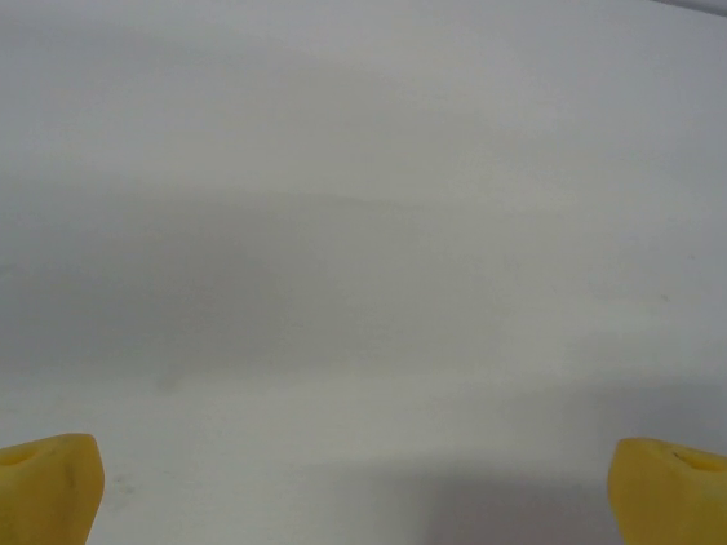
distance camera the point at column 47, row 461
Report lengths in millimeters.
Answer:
approximately 78 mm
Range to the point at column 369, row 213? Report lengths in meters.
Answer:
approximately 0.324 m
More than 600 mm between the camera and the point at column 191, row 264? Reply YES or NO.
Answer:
NO
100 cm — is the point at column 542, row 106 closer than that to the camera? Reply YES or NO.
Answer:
YES
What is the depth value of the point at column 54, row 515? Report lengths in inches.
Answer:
approximately 3.2 in
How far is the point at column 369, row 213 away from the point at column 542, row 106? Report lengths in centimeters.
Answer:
approximately 19.6 cm
